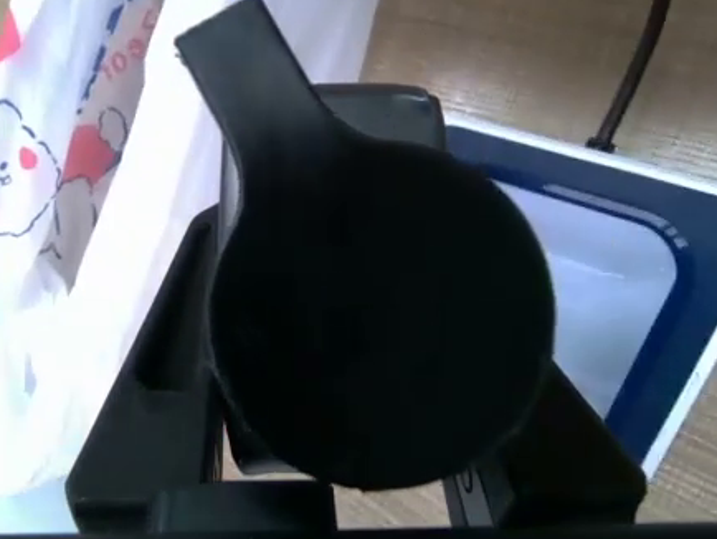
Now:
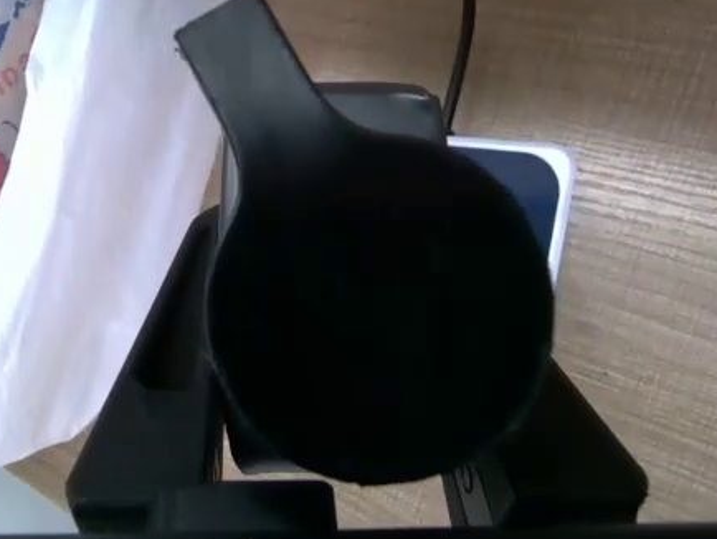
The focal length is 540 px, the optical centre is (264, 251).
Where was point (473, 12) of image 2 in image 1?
[662, 2]
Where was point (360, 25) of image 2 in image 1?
[512, 16]
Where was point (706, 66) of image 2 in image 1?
out of view
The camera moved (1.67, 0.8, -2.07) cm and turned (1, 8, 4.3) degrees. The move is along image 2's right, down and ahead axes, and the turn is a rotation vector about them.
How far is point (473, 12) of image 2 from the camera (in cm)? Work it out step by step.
Match in image 1: (662, 2)
Lens distortion: small
With the camera's turn undone = (662, 2) rotated by (-1, -8, -4.3) degrees = (536, 10)
Parallax in x = 536 - 473 = 63 px
Pixels from centre = 536 - 264 = 272 px
Depth = (focal length × move right - pixels from centre × move ahead) / parallax = (540 × 1.67 - 272 × (-2.07)) / 63 = (901.8 - (-563.04)) / 63 = 1464.84 / 63 = 23.3 cm
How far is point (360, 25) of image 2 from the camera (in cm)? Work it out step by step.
Match in image 1: (512, 16)
Lens distortion: small
With the camera's turn undone = (512, 16) rotated by (-1, -8, -4.3) degrees = (408, 24)
Parallax in x = 408 - 360 = 48 px
Pixels from centre = 408 - 264 = 144 px
Depth = (focal length × move right - pixels from centre × move ahead) / parallax = (540 × 1.67 - 144 × (-2.07)) / 48 = (901.8 - (-298.08)) / 48 = 1199.88 / 48 = 25.0 cm
